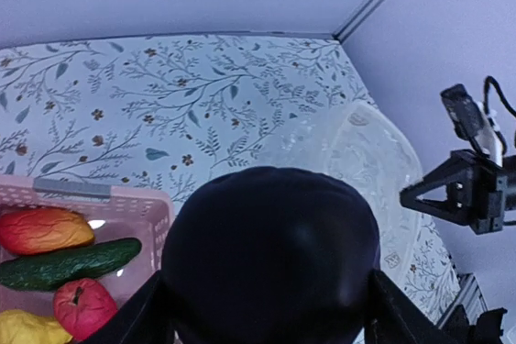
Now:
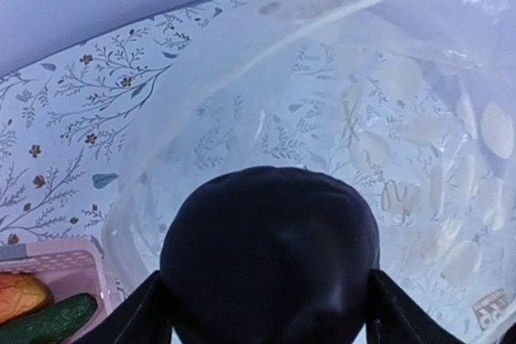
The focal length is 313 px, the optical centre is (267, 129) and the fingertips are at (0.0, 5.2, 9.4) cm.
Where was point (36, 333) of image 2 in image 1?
[84, 264]
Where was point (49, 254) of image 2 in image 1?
[126, 198]
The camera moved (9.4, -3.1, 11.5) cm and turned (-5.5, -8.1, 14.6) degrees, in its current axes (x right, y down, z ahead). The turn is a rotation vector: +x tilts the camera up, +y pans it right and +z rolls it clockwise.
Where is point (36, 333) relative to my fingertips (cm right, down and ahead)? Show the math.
Same point in image 1: (84, 264)
Lens distortion: too large to triangulate
Depth by eye ≈ 18.3 cm
Right of the camera ≈ -20.5 cm
Down from the camera ≈ 18.1 cm
From the fingertips = (right, down, depth) - fingertips = (-20.5, 18.1, 18.3) - (0.0, 5.2, 9.4) = (-20.5, 12.9, 8.9) cm
Is that point where the fingertips would close? no
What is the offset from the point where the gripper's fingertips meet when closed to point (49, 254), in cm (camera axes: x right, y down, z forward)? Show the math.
Same point in image 1: (126, 198)
Lens distortion: too large to triangulate
Depth by eye ≈ 19.1 cm
Right of the camera ≈ -17.2 cm
Down from the camera ≈ 9.8 cm
From the fingertips = (right, down, depth) - fingertips = (-17.2, 9.8, 19.1) - (0.0, 5.2, 9.4) = (-17.2, 4.6, 9.7) cm
Is that point where the fingertips would close? no
